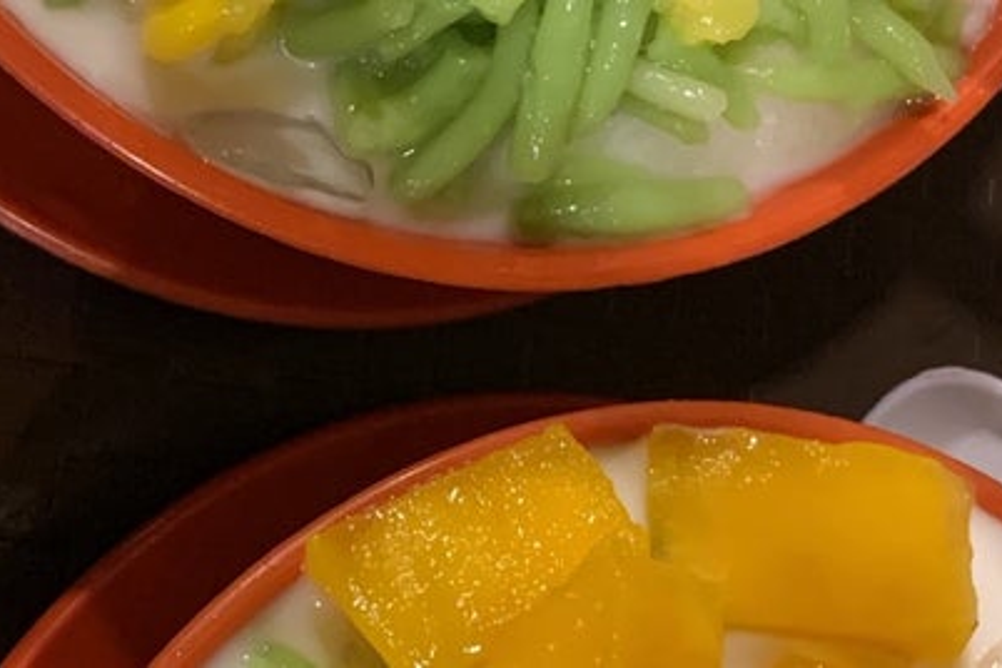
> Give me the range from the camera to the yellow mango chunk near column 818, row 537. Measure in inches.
16.1 in
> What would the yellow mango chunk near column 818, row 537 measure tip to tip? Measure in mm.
44 mm
